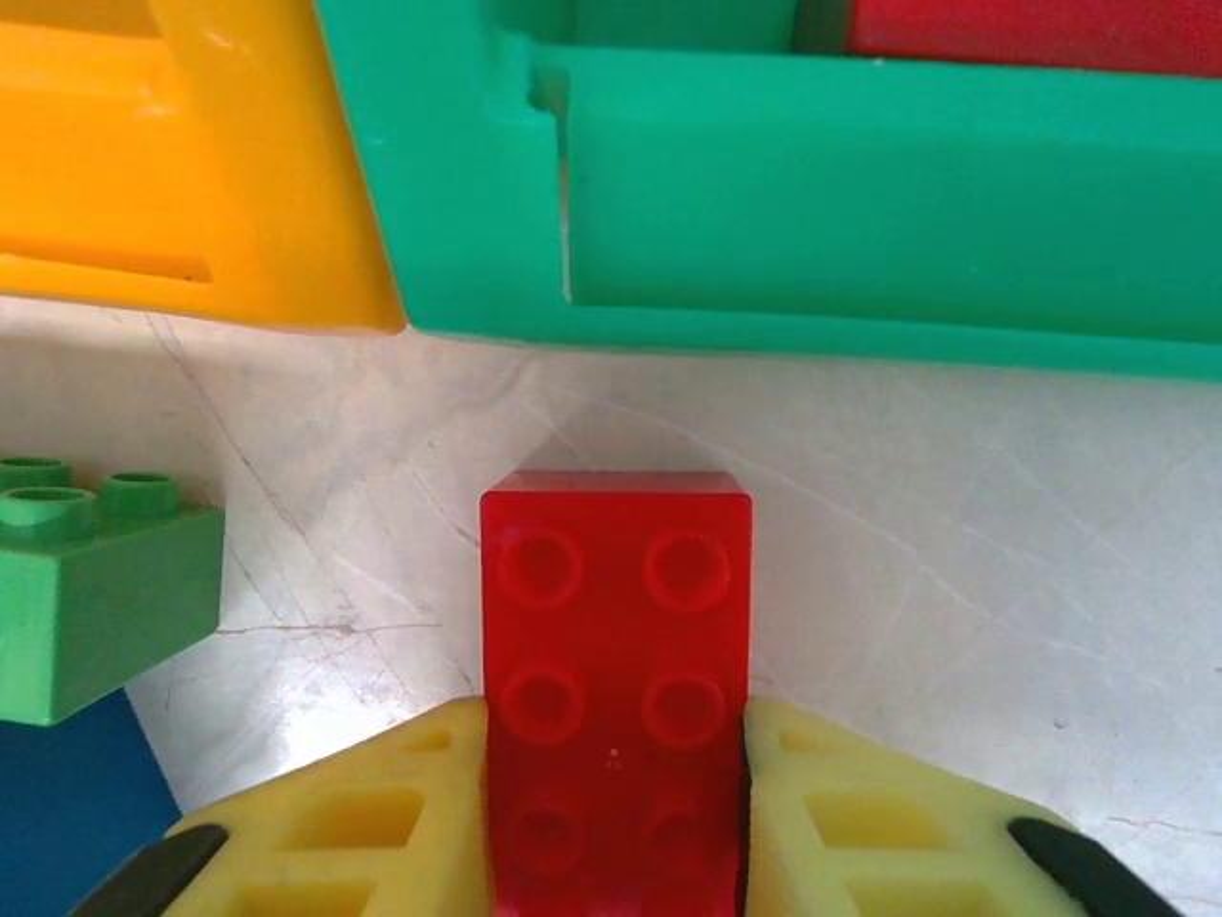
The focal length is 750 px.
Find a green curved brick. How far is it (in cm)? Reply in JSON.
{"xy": [111, 572], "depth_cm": 8.6}
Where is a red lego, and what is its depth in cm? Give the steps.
Location: (617, 574)
Endpoints: (487, 694), (745, 694)
Apparent span = 745 - 487 = 258 px
True span ≈ 2.9 cm
Depth = focal length × true span / apparent span = 750 × 2.9 / 258 = 8.4 cm
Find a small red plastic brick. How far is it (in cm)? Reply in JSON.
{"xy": [1138, 37], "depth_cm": 6.2}
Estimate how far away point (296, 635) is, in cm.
11.1
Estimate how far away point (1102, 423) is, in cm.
10.0
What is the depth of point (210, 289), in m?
0.069
